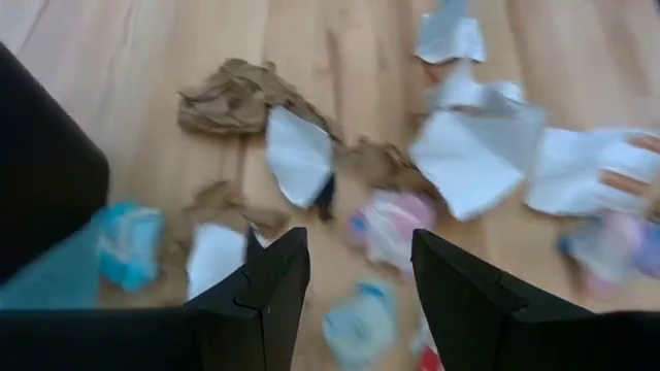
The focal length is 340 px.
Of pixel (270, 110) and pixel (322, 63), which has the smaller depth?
Pixel (270, 110) is closer.
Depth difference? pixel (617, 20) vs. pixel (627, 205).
It's 0.077 metres deeper.
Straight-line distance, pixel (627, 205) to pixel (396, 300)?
I'd say 0.175 metres.
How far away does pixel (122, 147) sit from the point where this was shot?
0.260 metres or so.
